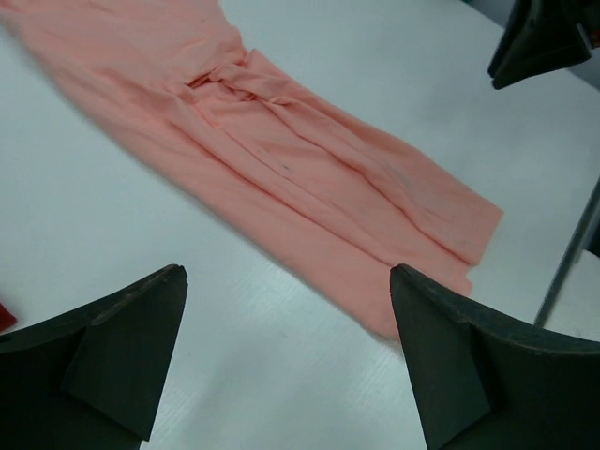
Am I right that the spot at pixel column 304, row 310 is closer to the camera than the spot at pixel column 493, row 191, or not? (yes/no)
yes

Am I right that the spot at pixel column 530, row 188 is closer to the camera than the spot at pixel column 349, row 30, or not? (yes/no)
yes

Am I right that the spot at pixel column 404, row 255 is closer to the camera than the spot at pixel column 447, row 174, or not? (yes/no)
yes

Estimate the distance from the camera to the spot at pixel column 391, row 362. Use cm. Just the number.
33.5

